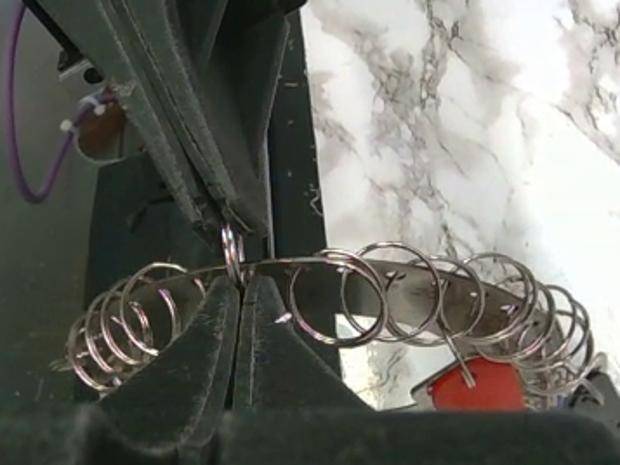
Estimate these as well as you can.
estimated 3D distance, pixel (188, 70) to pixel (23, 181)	41 centimeters
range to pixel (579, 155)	36 centimeters
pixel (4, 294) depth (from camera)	46 centimeters
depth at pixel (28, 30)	62 centimeters
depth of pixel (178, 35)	14 centimeters
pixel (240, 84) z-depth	17 centimeters
